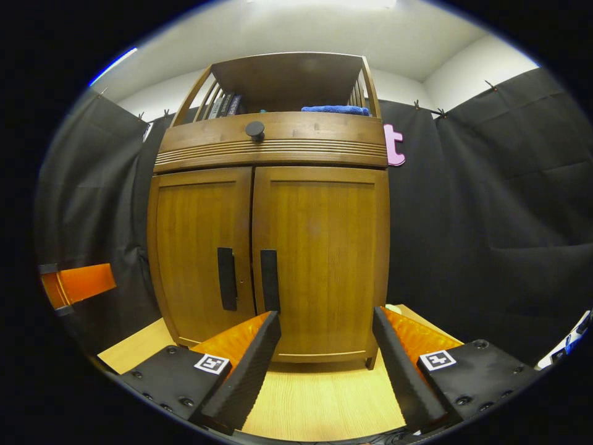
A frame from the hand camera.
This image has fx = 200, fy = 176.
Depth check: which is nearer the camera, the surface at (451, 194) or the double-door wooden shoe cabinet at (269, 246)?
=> I'd say the double-door wooden shoe cabinet at (269, 246).
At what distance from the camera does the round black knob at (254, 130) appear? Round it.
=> The round black knob at (254, 130) sits about 34 cm away.
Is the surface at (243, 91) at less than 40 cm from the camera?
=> No
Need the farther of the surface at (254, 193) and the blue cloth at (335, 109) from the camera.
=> The blue cloth at (335, 109).
